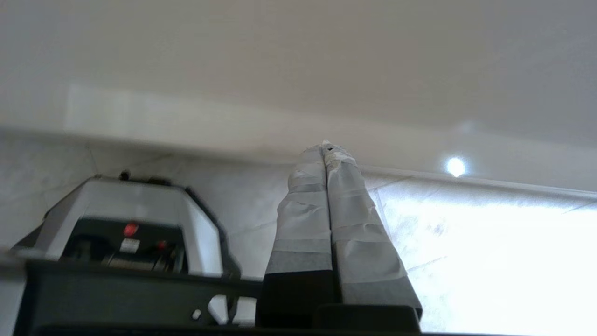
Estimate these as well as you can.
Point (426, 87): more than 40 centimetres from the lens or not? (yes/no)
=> no
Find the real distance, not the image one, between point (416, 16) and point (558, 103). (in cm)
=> 11.0 centimetres
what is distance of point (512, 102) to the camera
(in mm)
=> Maybe 183 millimetres.
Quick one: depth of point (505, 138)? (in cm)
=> That's 18.6 centimetres.
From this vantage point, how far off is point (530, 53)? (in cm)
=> It's about 18.0 centimetres away.
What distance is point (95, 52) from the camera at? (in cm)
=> Estimated at 15.8 centimetres.
